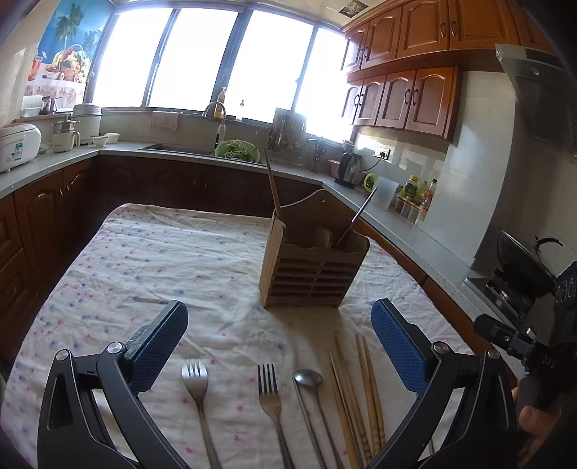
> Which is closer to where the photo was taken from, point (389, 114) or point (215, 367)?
point (215, 367)
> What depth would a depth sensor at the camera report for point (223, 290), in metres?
0.347 m
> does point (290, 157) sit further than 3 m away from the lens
no
